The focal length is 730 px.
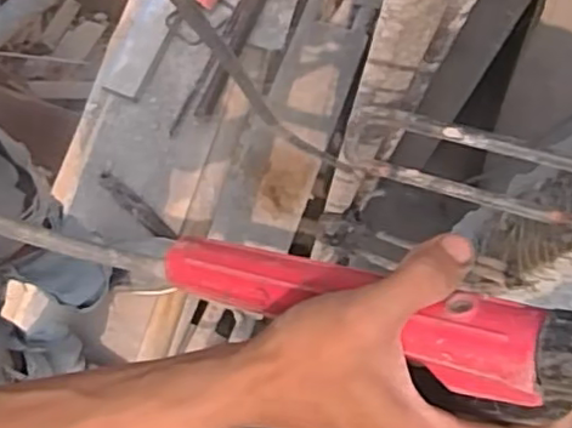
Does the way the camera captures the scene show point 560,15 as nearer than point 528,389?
No

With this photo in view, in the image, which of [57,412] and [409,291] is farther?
[57,412]

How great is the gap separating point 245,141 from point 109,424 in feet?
3.795

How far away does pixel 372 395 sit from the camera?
0.303m

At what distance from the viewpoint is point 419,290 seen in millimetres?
296

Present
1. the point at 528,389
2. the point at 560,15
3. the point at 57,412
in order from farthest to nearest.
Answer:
1. the point at 560,15
2. the point at 57,412
3. the point at 528,389

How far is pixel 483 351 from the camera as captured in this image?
28.6 centimetres

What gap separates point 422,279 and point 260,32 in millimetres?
1314

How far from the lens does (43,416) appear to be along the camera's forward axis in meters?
0.330

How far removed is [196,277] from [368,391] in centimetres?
12.6

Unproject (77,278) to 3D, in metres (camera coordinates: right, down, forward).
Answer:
(-0.326, 0.100, 1.136)

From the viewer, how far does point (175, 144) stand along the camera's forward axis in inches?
57.07

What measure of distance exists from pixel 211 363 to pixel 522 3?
1.065 metres

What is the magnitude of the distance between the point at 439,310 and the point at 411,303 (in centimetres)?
1.4

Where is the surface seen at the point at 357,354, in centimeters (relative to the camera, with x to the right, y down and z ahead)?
(2.9, 5.8, 29.8)

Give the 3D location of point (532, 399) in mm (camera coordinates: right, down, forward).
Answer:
(97, 73, 286)

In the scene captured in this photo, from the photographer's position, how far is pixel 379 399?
0.996 ft

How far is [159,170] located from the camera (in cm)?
143.7

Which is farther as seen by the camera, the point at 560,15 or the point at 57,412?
the point at 560,15

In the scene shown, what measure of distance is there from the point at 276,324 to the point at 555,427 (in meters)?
0.125

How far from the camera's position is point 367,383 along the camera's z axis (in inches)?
11.89

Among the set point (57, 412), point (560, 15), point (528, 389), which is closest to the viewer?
point (528, 389)

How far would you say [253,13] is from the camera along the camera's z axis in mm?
1543
